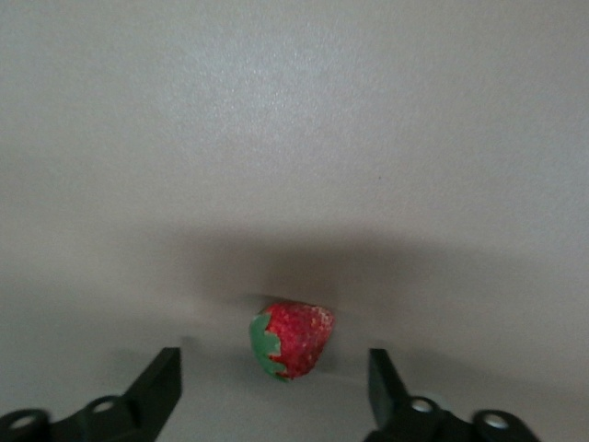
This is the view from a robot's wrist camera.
<question>What vertical jog, in the gripper's frame, puts the fingertips in line with the strawberry at <289, 331>?
A. up 1 inch
B. down 1 inch</question>
<answer>A</answer>
